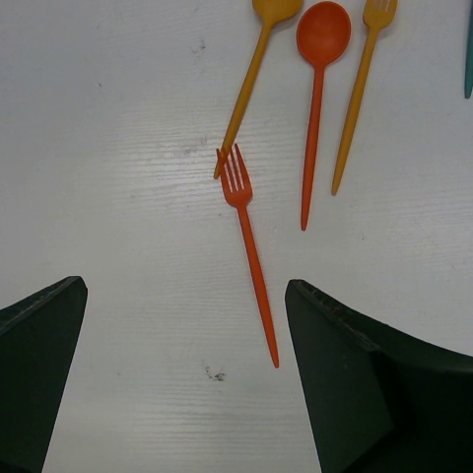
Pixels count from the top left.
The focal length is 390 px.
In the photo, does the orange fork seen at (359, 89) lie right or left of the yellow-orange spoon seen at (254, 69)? Right.
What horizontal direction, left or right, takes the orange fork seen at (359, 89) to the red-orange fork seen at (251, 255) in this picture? Left.
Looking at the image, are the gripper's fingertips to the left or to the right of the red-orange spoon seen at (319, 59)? Left.
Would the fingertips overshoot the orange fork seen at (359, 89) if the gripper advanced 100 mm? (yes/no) No.
